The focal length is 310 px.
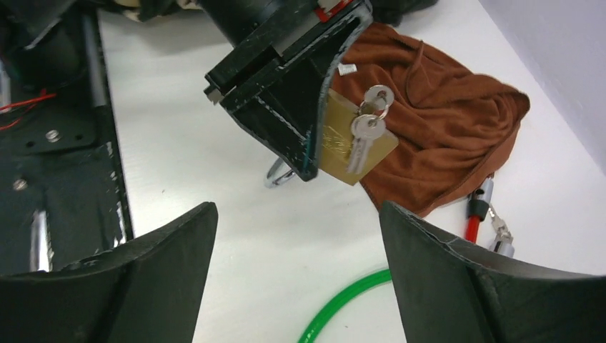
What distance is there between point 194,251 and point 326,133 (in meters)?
0.128

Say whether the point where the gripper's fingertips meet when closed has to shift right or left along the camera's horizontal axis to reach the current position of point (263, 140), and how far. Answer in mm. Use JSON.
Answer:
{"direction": "left", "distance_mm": 24}

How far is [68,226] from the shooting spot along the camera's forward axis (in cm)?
28.0

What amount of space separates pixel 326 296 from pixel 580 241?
0.393m

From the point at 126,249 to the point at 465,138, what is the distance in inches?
17.36

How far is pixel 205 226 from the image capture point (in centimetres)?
13.1

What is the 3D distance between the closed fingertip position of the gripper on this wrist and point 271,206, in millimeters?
195

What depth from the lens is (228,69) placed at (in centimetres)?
16.8

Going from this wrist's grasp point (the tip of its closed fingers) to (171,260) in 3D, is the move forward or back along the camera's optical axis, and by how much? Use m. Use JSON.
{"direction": "back", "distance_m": 0.052}

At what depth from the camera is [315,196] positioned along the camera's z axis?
0.359 m

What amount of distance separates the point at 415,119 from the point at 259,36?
30.8 centimetres

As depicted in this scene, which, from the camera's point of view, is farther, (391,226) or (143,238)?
(391,226)

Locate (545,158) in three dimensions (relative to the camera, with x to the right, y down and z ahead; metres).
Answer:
(0.391, -0.022, 0.491)

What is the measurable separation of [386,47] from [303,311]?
0.390 meters

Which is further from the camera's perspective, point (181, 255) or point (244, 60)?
point (244, 60)

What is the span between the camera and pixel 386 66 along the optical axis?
1.496 feet

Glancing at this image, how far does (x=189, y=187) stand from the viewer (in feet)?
1.070

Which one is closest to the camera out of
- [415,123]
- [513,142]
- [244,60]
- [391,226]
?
[391,226]

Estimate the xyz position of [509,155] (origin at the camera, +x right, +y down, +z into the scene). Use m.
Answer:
(0.299, -0.025, 0.442)

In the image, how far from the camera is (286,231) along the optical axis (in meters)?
0.332

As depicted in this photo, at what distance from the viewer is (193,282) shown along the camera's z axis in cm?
11.5

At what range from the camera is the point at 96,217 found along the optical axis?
11.38 inches

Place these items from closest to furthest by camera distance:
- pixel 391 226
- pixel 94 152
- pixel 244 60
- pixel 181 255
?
1. pixel 181 255
2. pixel 391 226
3. pixel 244 60
4. pixel 94 152

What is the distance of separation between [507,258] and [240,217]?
0.274 m

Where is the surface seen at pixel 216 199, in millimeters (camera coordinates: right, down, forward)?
(-91, 29, 328)

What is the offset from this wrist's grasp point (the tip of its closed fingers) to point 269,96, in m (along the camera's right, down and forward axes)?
(-0.018, -0.063, 0.037)

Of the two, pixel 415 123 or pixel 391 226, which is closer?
pixel 391 226
